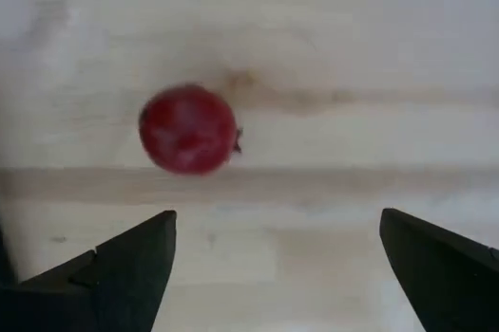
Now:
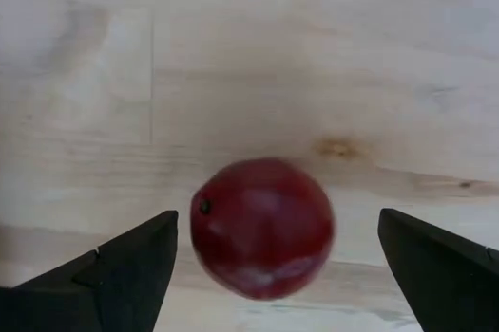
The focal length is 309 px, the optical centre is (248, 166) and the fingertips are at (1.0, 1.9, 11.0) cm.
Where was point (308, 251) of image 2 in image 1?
[213, 139]
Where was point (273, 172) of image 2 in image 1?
[189, 92]
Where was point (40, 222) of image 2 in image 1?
[40, 162]
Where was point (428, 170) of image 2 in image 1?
[303, 88]
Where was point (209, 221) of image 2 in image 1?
[150, 126]
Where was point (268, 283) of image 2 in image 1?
[190, 160]
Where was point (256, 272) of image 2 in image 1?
[183, 154]
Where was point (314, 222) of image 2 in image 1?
[218, 122]
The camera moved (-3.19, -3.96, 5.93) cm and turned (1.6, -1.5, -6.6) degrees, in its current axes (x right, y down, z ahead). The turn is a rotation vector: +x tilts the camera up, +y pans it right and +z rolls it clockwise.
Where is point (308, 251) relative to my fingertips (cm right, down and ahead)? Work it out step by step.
In image 1: (213, 139)
Lens distortion: small
With the camera's turn undone = (213, 139) rotated by (-1.6, 1.5, 6.6) degrees = (224, 144)
Parallax in y = 144 - 251 = -107 px
Pixels from centre = 144 - 166 = -22 px
Depth = (focal length * move down - pixels from centre * move ahead) / parallax = (309 * (-3.96) - (-22) * 5.93) / (-107) = (-1223.64 - (-130.46)) / (-107) = -1093.18 / (-107) = 10.2 cm
Right of the camera = (x - centre x) * depth / focal length = (308 - 248) * 10.2 / 309 = 2.0 cm
Down from the camera = (y - centre y) * depth / focal length = (251 - 166) * 10.2 / 309 = 2.8 cm
From the fingertips = (right, down, depth) - fingertips = (2.0, 2.8, 10.2) - (1.0, 1.9, 11.0) = (1.0, 0.9, -0.8) cm
Is that point where the fingertips would close? yes
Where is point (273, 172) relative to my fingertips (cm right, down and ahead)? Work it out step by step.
In image 1: (189, 92)
Lens distortion: small
With the camera's turn undone = (189, 92) rotated by (-1.6, 1.5, 6.6) degrees = (206, 96)
Parallax in y = 96 - 172 = -76 px
Pixels from centre = 96 - 166 = -70 px
Depth = (focal length * move down - pixels from centre * move ahead) / parallax = (309 * (-3.96) - (-70) * 5.93) / (-76) = (-1223.64 - (-415.1)) / (-76) = -808.54 / (-76) = 10.6 cm
Right of the camera = (x - centre x) * depth / focal length = (273 - 248) * 10.6 / 309 = 0.9 cm
Down from the camera = (y - centre y) * depth / focal length = (172 - 166) * 10.6 / 309 = 0.2 cm
From the fingertips = (right, down, depth) - fingertips = (0.9, 0.2, 10.6) - (1.0, 1.9, 11.0) = (-0.1, -1.7, -0.4) cm
Is that point where the fingertips would close? maybe
